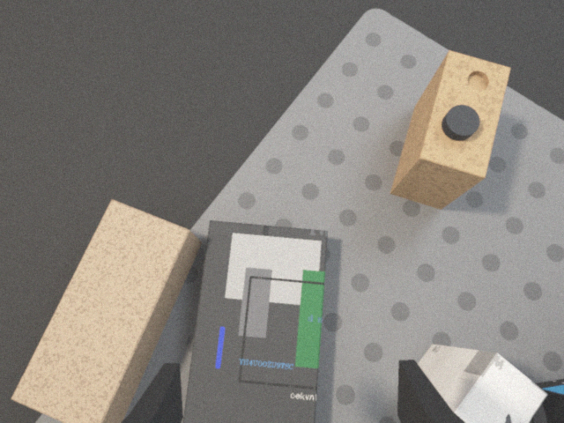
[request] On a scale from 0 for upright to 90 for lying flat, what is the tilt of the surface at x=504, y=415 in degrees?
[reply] 90°.
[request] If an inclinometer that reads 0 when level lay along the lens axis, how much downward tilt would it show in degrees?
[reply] 76°.
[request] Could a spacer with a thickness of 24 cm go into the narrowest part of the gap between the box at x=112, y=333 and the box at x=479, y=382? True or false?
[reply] False.
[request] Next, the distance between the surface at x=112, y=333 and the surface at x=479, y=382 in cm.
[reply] 17 cm.
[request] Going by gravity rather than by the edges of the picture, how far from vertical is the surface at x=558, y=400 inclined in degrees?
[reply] 0°.
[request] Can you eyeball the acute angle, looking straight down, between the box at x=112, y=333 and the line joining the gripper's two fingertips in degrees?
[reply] 68°.
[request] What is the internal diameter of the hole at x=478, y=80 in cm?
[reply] 1 cm.
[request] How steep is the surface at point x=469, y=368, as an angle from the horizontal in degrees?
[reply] 90°.
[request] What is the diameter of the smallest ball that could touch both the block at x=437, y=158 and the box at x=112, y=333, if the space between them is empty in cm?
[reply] 12 cm.
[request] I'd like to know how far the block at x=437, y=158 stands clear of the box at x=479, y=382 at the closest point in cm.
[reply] 8 cm.
